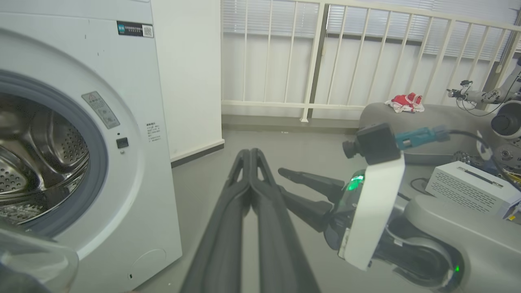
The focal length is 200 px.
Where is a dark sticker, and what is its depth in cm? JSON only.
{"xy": [135, 29], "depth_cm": 38.5}
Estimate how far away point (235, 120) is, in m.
2.028
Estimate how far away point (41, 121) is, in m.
0.596
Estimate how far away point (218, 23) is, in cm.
115.8
